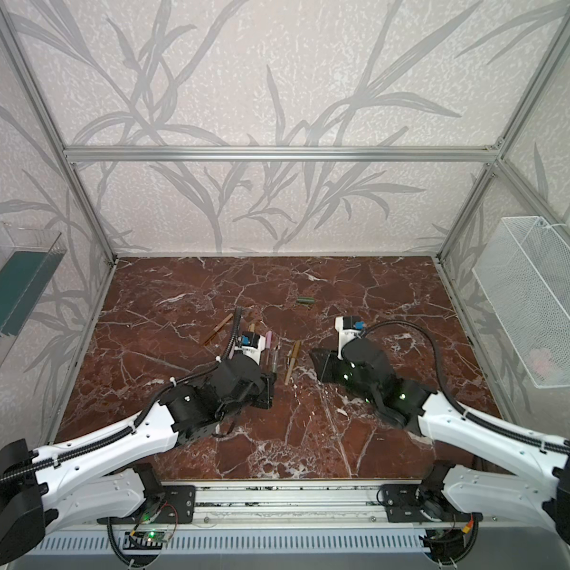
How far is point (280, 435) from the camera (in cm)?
85.1
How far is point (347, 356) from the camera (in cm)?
62.0
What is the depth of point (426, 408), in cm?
56.2
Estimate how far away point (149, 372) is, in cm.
96.1
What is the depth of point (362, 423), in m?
0.869
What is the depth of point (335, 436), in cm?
84.9
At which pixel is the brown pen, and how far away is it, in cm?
(228, 318), 107.1 cm
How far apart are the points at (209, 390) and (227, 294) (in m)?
0.563
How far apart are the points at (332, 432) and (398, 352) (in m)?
0.309
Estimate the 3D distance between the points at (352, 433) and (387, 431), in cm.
8.6
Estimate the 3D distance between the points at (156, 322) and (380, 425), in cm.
68.4
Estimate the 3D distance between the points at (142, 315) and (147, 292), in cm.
9.0
